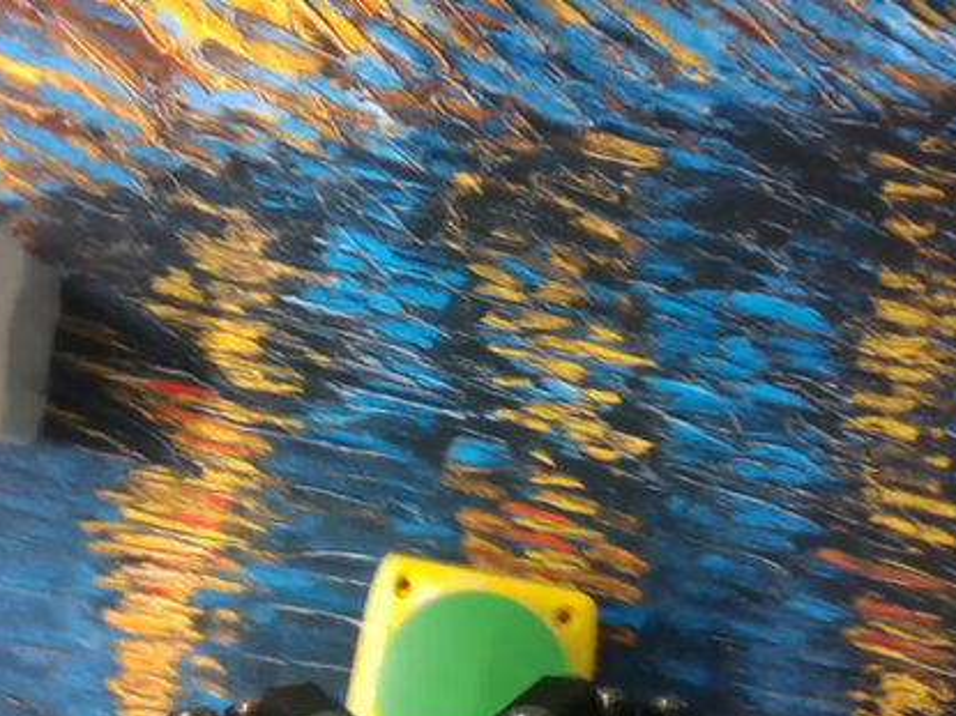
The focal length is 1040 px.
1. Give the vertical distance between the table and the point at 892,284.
0.000 m
